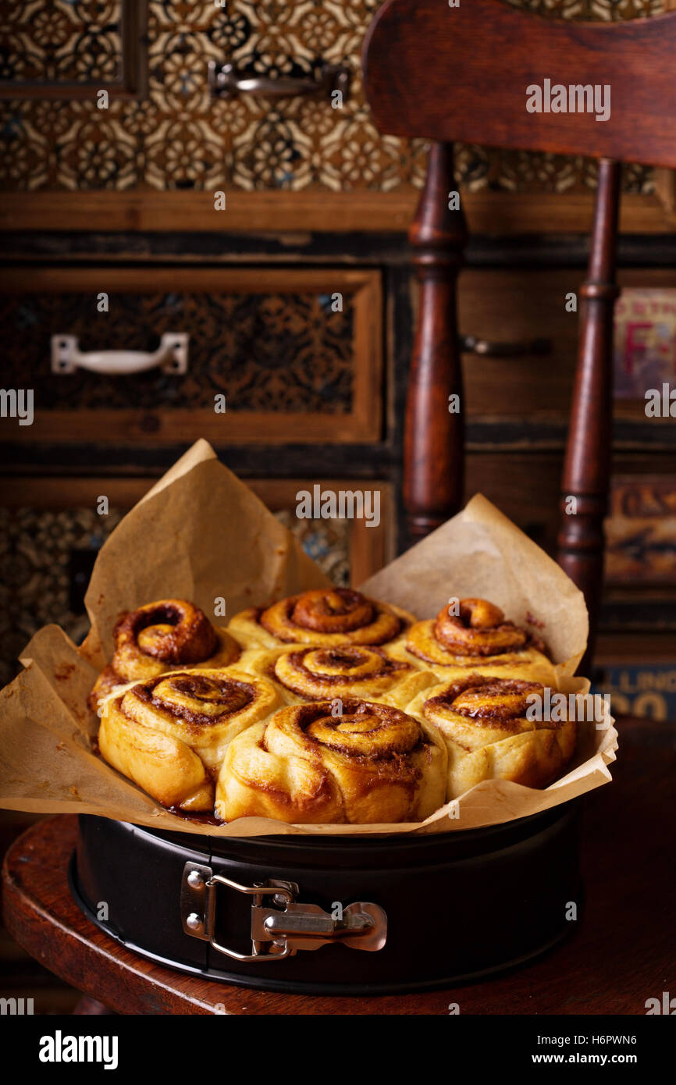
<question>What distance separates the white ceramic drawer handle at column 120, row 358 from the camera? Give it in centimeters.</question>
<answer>around 113.3cm</answer>
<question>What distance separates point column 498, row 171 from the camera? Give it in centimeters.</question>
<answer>around 114.2cm</answer>
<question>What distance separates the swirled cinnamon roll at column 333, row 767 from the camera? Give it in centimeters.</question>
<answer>around 66.4cm</answer>
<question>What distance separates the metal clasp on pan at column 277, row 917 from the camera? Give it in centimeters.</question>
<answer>around 63.4cm</answer>
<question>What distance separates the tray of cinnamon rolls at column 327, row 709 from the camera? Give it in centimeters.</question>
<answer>around 71.0cm</answer>
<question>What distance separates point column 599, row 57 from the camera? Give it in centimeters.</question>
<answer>around 95.3cm</answer>
